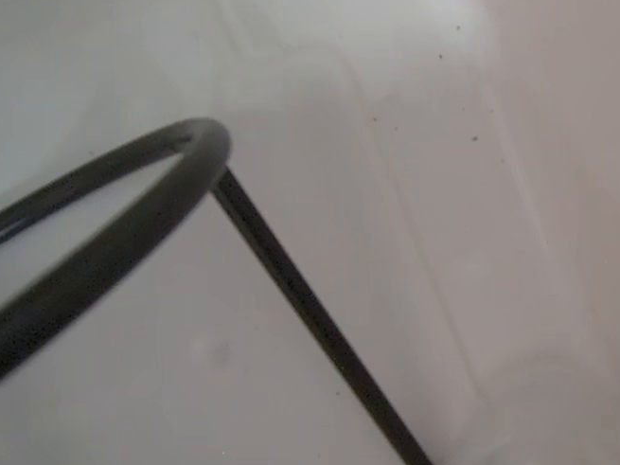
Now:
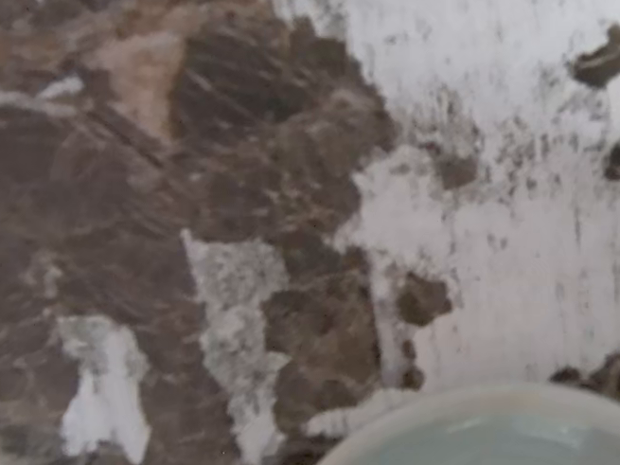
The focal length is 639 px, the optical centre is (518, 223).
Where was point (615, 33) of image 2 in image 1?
out of view
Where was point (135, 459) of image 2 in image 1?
out of view
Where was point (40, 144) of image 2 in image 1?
out of view
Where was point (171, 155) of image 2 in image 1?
out of view
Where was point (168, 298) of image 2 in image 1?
out of view
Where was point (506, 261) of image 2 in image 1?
out of view
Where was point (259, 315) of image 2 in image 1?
out of view
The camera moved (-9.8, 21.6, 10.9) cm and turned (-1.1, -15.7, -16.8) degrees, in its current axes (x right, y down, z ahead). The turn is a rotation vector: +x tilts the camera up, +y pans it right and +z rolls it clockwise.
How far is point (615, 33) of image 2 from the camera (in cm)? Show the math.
Same point in image 1: out of view, so can't triangulate
Depth by eye ≈ 8.8 cm
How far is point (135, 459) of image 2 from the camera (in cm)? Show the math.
Same point in image 1: out of view, so can't triangulate
Depth by eye ≈ 10.3 cm
